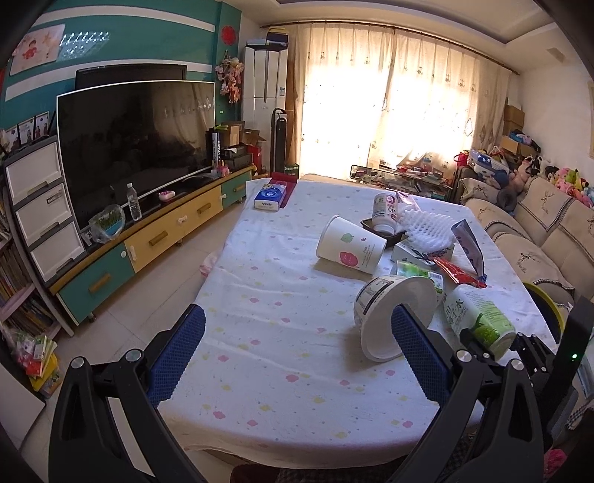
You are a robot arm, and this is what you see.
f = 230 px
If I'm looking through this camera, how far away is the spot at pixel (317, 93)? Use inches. Estimated at 96.7 in.
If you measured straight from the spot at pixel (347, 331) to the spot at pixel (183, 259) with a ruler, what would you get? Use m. 1.497 m
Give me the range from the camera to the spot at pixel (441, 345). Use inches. Somewhere near 2.7 in.
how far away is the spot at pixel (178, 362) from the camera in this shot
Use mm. It's roughly 74 mm from the lens.
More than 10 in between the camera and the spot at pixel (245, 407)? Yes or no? No
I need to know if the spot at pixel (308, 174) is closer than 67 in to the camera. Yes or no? No
